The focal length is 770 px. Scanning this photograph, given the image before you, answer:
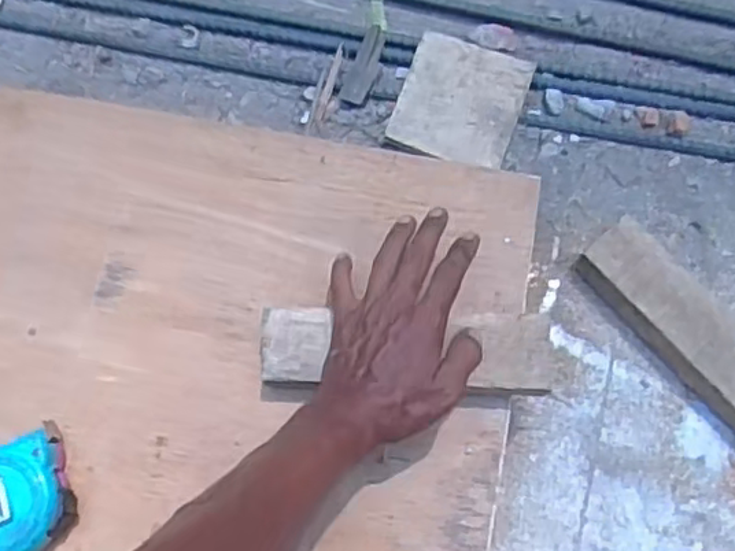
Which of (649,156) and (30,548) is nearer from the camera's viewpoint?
(30,548)

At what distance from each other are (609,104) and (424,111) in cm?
17.2

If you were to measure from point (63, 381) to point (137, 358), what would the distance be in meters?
0.056

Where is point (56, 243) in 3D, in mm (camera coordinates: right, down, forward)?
(-243, -25, 606)

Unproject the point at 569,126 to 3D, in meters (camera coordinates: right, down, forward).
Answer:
(0.184, -0.135, 0.700)

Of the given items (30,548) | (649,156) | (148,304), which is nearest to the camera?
(30,548)

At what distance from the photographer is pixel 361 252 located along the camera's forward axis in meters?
0.600

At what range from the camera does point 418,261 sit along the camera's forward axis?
0.523m

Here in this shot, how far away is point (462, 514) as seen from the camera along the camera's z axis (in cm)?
54.3

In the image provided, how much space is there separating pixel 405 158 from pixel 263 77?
7.24 inches

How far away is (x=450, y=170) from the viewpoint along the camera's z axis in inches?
24.66

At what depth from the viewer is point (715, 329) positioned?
611 mm

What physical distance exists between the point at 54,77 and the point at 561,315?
0.516m

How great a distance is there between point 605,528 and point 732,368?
0.161 meters

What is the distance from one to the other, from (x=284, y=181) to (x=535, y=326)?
0.747ft

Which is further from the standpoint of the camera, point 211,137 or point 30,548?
point 211,137

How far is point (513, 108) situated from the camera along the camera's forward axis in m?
0.681

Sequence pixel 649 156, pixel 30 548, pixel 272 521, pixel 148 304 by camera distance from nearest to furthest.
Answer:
pixel 272 521
pixel 30 548
pixel 148 304
pixel 649 156

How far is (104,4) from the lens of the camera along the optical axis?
75.3 cm

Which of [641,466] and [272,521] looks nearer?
[272,521]

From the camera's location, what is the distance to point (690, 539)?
0.600m

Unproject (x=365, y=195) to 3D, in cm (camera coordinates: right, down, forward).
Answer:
(-0.2, -6.4, 61.9)

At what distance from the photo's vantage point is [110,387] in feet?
1.891
